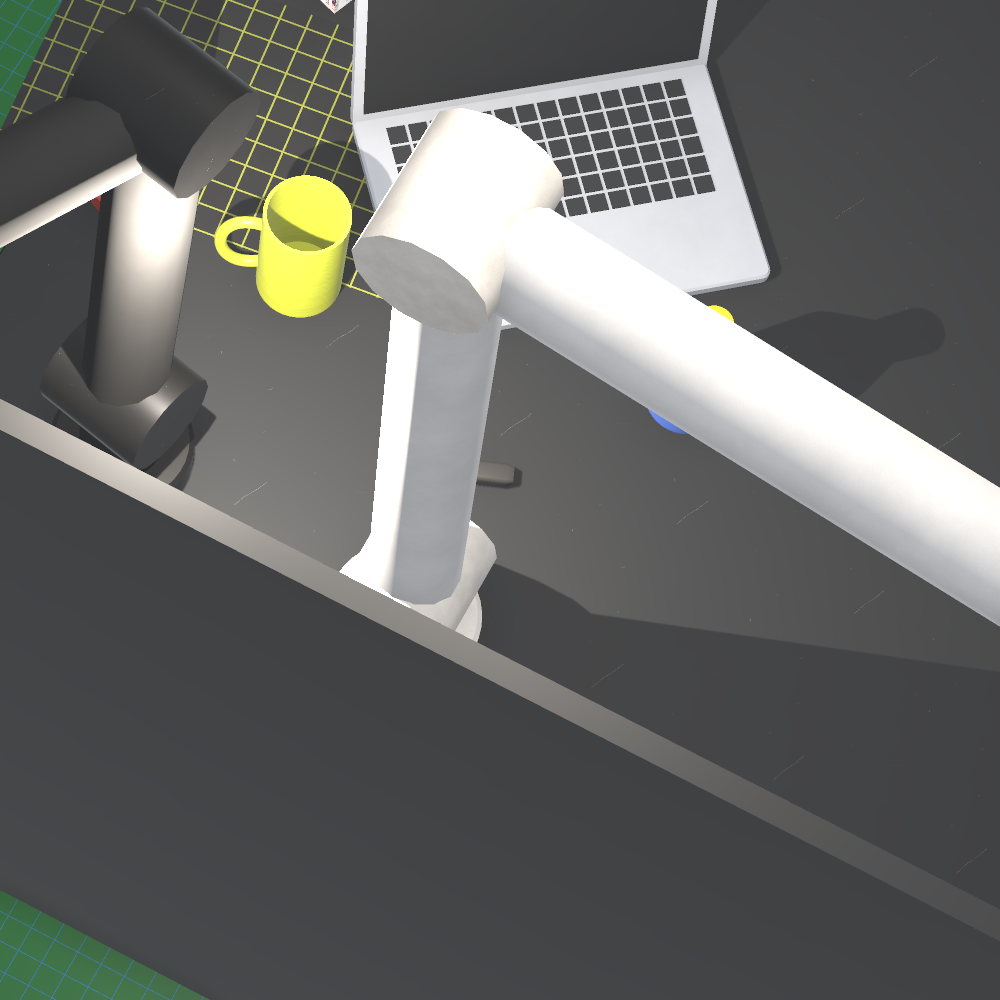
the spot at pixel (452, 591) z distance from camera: 2.50 metres
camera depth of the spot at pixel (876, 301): 2.80 metres
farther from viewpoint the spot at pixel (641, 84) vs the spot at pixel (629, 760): the spot at pixel (641, 84)
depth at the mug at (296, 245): 2.75 metres
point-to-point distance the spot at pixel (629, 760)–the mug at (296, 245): 0.71 metres
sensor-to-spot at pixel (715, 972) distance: 2.49 metres
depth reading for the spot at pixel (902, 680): 2.66 metres
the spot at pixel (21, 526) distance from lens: 2.37 metres
